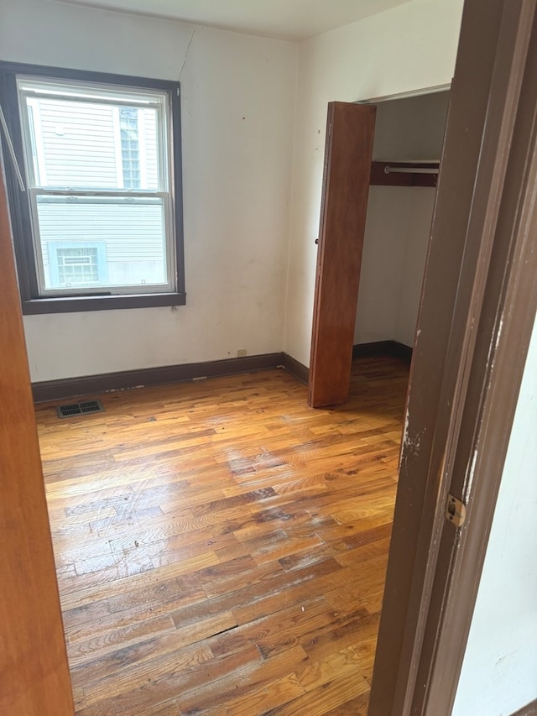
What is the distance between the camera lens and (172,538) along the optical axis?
2.19 m

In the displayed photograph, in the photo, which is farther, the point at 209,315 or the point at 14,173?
the point at 209,315

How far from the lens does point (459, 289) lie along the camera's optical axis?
2.53ft

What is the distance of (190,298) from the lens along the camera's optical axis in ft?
12.3

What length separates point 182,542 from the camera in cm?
216

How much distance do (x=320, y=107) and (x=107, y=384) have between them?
2492 millimetres

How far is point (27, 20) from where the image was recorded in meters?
2.80

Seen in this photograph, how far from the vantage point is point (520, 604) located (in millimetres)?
1139

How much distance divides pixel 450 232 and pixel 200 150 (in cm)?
307

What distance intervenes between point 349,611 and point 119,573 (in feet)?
3.01

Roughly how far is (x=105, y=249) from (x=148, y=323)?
1.98 feet

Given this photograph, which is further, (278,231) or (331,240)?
(278,231)

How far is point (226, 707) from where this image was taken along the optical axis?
1.47m

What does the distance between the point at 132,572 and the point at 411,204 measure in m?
3.71

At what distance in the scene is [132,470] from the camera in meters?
2.71

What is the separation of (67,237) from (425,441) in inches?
119

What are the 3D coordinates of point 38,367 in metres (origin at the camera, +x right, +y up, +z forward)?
(-1.59, -0.06, 3.38)

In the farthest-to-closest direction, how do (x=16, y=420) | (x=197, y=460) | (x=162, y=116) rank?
(x=162, y=116) → (x=197, y=460) → (x=16, y=420)

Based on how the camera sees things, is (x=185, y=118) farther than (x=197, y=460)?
Yes

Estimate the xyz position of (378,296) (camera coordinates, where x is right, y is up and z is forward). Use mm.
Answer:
(1022, 567, 4551)

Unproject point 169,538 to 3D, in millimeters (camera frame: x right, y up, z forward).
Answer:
(-443, -803, 2188)

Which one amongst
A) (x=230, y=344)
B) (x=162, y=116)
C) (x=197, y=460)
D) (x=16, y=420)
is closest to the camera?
(x=16, y=420)

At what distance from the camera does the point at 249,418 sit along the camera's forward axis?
3354 millimetres
